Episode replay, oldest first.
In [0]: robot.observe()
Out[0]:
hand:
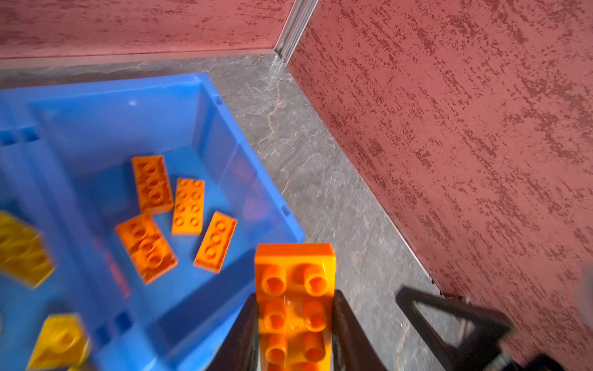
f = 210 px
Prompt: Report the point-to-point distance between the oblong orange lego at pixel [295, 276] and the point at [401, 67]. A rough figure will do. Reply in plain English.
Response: Straight-line distance, the oblong orange lego at pixel [295, 276] to the point at [401, 67]: 45 centimetres.

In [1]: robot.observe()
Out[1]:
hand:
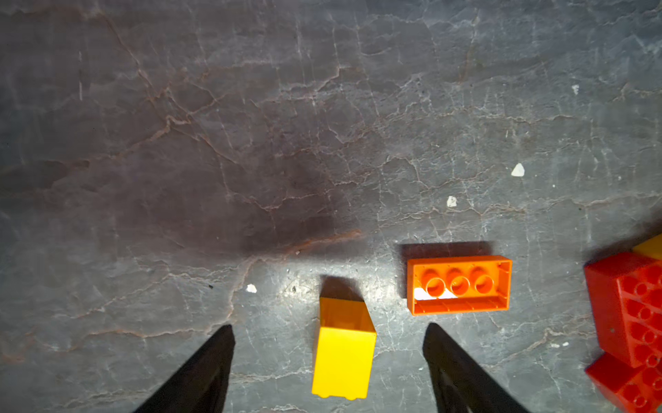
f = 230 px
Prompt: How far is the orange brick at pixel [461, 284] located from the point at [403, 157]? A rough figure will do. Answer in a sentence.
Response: As the crow flies, the orange brick at pixel [461, 284] to the point at [403, 157] is 9 centimetres.

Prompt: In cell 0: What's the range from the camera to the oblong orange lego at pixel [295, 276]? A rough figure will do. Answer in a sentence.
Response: The image puts the oblong orange lego at pixel [295, 276] at a depth of 8 centimetres.

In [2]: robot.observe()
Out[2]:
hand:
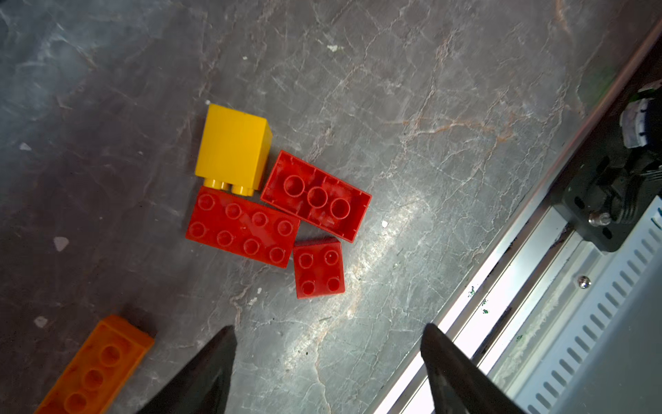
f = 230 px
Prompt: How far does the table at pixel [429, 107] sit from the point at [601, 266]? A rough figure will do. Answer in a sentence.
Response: In the real scene, the point at [601, 266] and the table at pixel [429, 107] are separated by 19 centimetres, point to point.

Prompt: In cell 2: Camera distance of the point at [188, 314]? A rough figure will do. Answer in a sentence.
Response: From the lens, the point at [188, 314] is about 16 centimetres away.

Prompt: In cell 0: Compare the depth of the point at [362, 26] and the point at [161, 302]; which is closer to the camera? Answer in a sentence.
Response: Of the point at [161, 302] and the point at [362, 26], the one nearer the lens is the point at [161, 302].

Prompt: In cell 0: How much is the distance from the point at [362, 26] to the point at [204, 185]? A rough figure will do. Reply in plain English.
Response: Straight-line distance, the point at [362, 26] to the point at [204, 185]: 42 centimetres.

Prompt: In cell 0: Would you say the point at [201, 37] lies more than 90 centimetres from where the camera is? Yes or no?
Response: no

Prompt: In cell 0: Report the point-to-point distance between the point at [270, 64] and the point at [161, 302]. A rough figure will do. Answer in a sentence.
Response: Measured in 3D, the distance from the point at [270, 64] to the point at [161, 302] is 46 centimetres.

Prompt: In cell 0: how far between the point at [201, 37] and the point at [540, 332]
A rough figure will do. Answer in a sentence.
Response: Measured point to point, the point at [201, 37] and the point at [540, 332] are 85 centimetres apart.

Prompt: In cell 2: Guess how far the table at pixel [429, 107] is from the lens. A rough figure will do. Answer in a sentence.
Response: The camera sees the table at pixel [429, 107] at a depth of 18 centimetres.

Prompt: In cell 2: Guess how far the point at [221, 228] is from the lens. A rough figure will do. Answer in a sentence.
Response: The z-distance from the camera to the point at [221, 228] is 14 centimetres.

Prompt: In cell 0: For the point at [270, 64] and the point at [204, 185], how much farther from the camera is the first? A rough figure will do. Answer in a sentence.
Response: Measured from the camera, the point at [270, 64] sits behind the point at [204, 185] by 18 centimetres.

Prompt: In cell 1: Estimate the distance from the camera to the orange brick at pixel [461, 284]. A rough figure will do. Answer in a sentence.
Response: The camera is separated from the orange brick at pixel [461, 284] by 15 centimetres.

